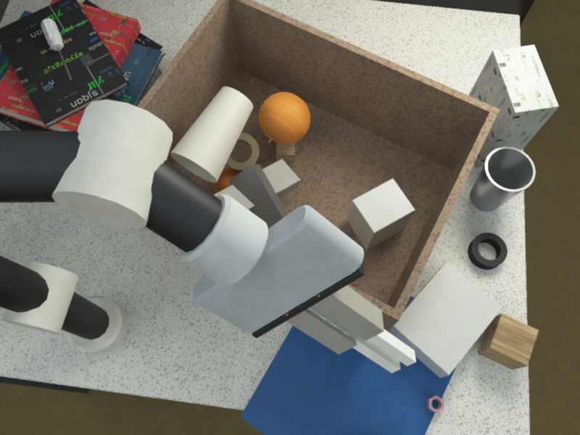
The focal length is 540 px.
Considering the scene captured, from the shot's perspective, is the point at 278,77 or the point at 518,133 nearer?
the point at 518,133

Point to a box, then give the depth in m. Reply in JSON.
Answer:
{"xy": [445, 320], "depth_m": 0.700}

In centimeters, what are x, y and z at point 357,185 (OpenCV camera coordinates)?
(10.3, -4.8, 81.5)

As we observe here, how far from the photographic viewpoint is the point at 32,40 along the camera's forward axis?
80.5 centimetres

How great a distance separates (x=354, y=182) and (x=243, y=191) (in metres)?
0.185

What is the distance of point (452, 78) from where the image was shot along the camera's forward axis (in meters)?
0.889

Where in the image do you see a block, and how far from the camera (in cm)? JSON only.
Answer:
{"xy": [259, 194], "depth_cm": 72.0}

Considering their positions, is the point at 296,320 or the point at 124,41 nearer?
the point at 296,320

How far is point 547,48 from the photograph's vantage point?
195.1 centimetres

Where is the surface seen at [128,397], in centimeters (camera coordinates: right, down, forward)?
(-46.1, 51.5, 153.1)

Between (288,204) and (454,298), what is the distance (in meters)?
0.271

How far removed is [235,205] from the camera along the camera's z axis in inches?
14.46

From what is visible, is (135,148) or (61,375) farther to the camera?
(61,375)

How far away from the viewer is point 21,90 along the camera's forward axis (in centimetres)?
78.5

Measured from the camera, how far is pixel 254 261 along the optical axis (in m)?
0.365

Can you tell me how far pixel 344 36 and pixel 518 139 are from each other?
34.5cm

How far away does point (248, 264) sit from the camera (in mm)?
364

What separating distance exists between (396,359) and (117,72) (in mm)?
578

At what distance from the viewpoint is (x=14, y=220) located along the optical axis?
804 mm
